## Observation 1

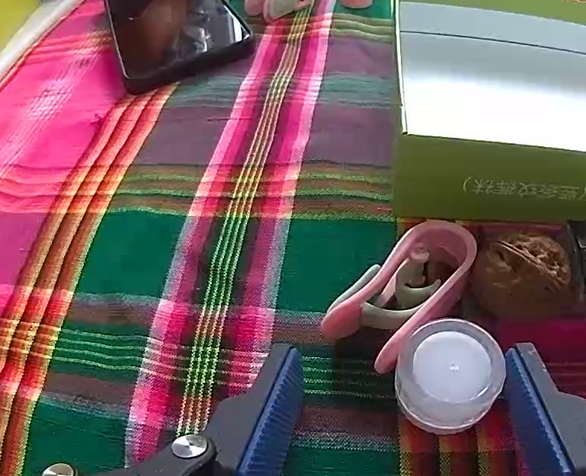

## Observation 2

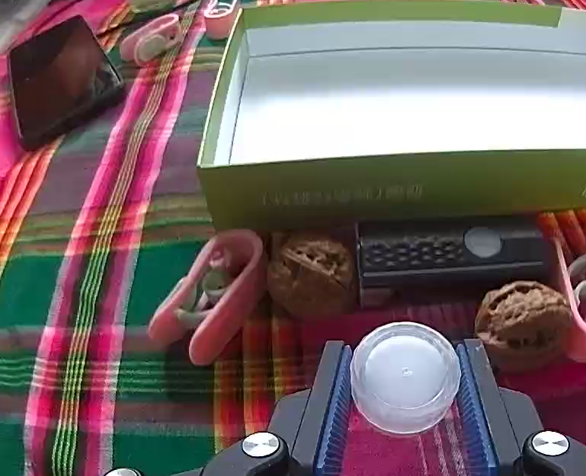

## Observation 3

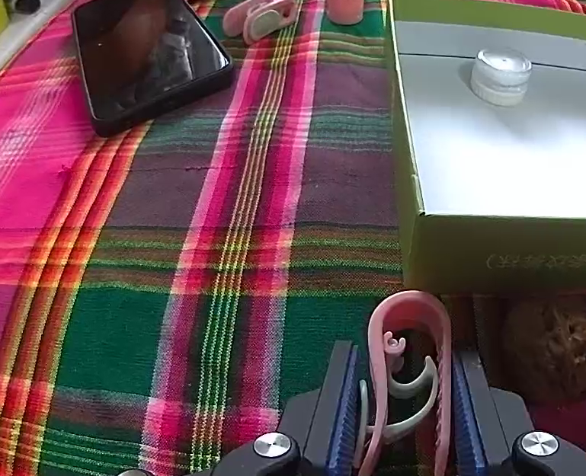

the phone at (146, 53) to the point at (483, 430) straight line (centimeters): 23.6
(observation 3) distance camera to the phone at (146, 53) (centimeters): 23.2
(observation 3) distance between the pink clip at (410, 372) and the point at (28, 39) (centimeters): 35.9
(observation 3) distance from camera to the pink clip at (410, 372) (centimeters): 11.4
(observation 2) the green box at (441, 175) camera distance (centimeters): 16.0
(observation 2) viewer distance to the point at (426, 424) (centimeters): 10.7
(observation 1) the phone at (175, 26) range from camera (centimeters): 25.5
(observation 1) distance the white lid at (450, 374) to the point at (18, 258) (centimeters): 16.4
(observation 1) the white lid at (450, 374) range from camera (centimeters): 10.5
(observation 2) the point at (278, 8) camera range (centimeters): 25.2
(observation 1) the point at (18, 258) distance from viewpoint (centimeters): 16.7
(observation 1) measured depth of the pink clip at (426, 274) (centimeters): 13.0
